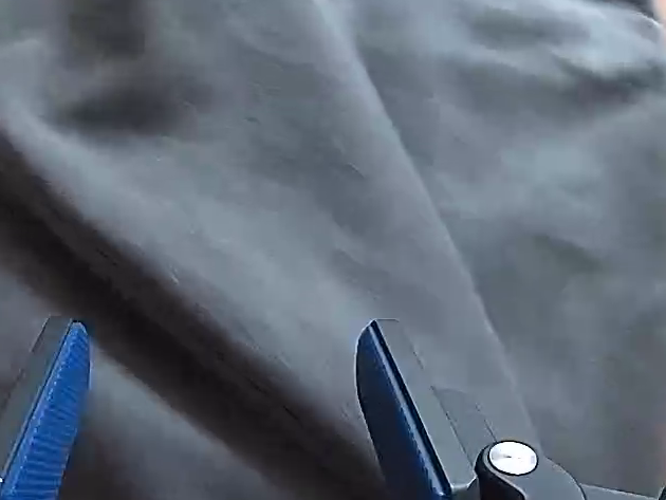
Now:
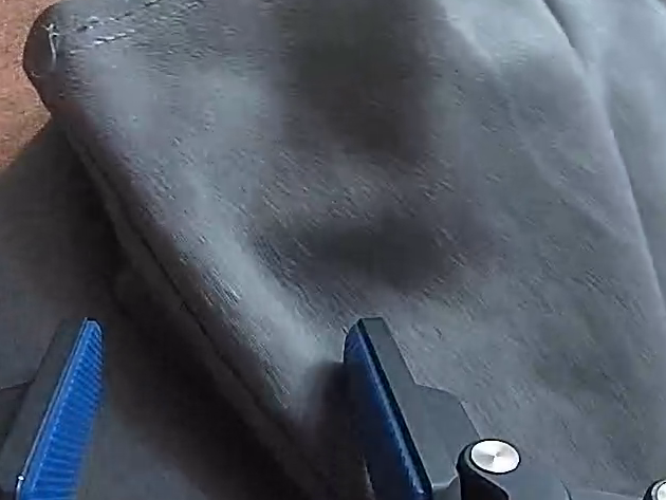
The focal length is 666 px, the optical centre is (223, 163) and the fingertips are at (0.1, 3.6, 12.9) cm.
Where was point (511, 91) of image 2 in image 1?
[235, 8]
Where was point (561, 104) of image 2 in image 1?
[285, 7]
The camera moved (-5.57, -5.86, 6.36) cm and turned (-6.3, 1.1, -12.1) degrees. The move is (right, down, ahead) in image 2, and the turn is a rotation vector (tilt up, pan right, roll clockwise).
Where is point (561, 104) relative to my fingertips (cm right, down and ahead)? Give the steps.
Same point in image 1: (285, 7)
Lens distortion: too large to triangulate
Estimated depth ≈ 14.3 cm
Right of the camera ≈ 8.0 cm
Down from the camera ≈ -1.4 cm
Offset = (right, down, depth) − fingertips = (8.0, -1.4, 14.3) − (0.1, 3.6, 12.9) = (7.9, -5.0, 1.4) cm
Between the fingers? no
